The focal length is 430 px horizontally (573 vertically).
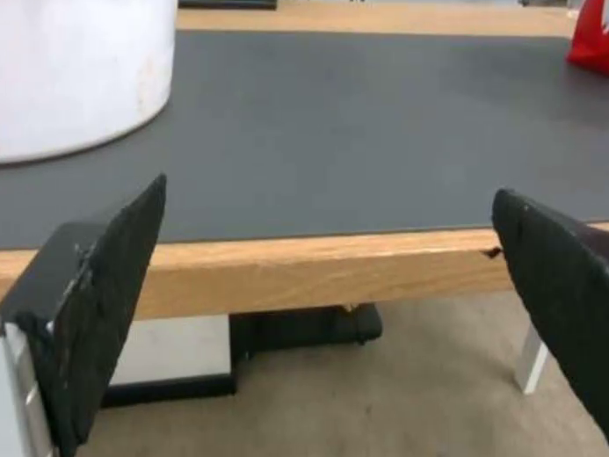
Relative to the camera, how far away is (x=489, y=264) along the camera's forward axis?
0.237 metres

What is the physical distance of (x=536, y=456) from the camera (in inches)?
43.06

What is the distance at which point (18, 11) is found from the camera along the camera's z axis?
0.217 meters

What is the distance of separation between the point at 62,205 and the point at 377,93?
0.885 feet

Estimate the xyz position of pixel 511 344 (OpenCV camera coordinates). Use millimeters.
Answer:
(663, 276, 1385)

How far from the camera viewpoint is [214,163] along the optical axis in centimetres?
27.5

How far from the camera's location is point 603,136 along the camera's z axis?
0.345 meters

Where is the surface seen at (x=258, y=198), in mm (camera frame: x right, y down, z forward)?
(-27, -13, 249)

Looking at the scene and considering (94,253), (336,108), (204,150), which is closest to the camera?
(94,253)

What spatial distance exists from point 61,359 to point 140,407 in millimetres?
1146

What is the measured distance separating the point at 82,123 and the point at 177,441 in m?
0.911

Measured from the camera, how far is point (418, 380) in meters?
1.237

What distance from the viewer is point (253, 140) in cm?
30.5

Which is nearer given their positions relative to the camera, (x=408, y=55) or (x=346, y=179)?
(x=346, y=179)

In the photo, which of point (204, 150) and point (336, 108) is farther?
point (336, 108)

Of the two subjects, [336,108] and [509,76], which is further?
[509,76]

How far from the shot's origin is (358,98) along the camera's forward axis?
37.7cm

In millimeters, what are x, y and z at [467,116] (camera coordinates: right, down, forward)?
(137, -71, 359)

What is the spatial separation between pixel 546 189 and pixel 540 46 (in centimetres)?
38.5

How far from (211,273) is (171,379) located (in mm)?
990

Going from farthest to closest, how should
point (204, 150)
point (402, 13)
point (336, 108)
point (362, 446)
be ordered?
point (362, 446)
point (402, 13)
point (336, 108)
point (204, 150)

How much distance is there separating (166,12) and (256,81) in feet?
0.388

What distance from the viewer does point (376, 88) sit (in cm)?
39.9
